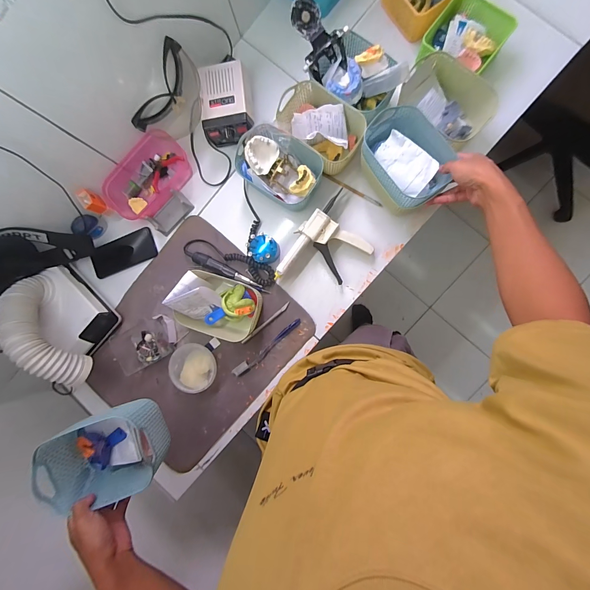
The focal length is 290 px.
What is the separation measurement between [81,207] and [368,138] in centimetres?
61.1

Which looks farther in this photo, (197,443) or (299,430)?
(197,443)

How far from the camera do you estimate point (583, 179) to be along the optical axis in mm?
1189

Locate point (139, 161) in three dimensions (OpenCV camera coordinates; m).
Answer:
(-0.349, -0.298, 0.656)

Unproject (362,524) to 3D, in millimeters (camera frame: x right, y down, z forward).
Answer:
(44, 151, 192)

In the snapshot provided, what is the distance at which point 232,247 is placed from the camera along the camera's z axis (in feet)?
2.17

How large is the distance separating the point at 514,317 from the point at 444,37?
1.956 feet

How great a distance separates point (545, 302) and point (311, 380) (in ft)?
1.07

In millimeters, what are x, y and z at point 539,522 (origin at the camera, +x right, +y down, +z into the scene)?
(132, 123, 159)

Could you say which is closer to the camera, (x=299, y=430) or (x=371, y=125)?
(x=299, y=430)

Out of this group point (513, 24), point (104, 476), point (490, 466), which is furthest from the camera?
point (513, 24)

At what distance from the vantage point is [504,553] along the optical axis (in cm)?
15.3

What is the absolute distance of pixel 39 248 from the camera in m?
0.60

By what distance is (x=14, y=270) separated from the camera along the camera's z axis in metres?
0.58

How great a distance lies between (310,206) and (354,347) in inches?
12.76

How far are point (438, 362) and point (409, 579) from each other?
1330 mm

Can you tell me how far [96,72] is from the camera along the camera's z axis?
1.747ft

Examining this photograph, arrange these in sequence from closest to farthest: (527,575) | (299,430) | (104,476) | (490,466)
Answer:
1. (527,575)
2. (490,466)
3. (299,430)
4. (104,476)

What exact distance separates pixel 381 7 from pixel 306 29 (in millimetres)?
228

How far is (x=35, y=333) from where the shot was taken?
551mm

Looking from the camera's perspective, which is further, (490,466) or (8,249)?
(8,249)

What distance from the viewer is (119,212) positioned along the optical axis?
65.2cm

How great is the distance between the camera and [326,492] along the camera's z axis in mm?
223
